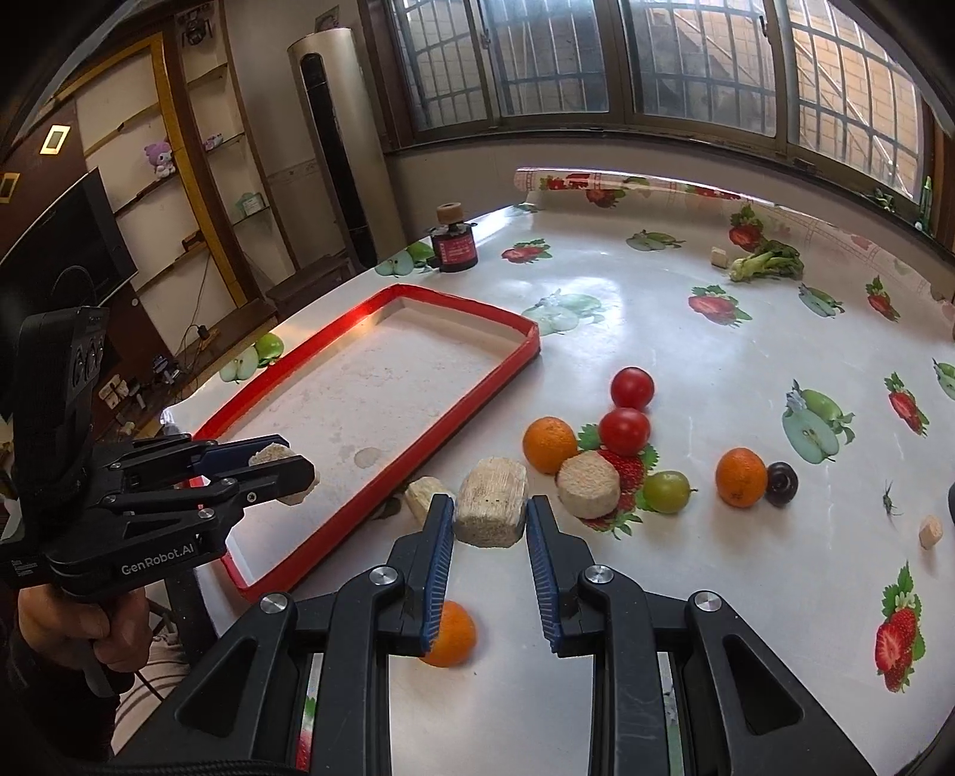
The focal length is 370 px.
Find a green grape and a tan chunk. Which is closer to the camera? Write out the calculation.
Green grape: at (664, 489), depth ≈ 18.9 cm
Tan chunk: at (489, 510), depth ≈ 11.2 cm
Compare the depths: 11.2 < 18.9
Answer: tan chunk
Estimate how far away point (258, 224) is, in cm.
157.0
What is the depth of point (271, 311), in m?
1.60
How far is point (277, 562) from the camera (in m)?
0.21
